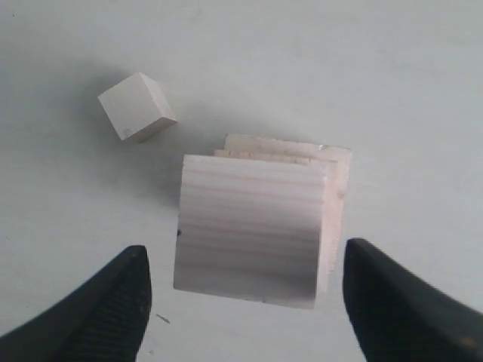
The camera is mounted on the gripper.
would the smallest cube at (136, 107) be more than 2 cm across
Write 1 for yes and 0 for no. -> 1
Tell me the distance between the camera and the smallest cube at (136, 107). (Unit: cm) Leave out the unit. -> 29.3
